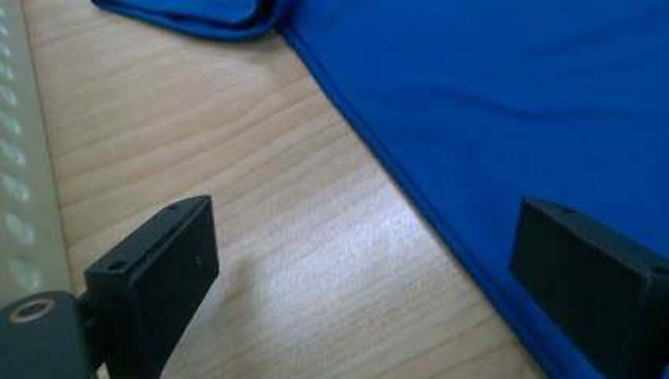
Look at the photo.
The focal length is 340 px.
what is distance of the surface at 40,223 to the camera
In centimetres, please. 11 centimetres
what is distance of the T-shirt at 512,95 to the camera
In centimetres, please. 15 centimetres
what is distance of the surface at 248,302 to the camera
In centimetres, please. 11 centimetres
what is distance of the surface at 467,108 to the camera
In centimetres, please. 14 centimetres
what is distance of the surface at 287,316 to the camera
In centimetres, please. 11 centimetres
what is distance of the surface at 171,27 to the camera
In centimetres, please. 17 centimetres
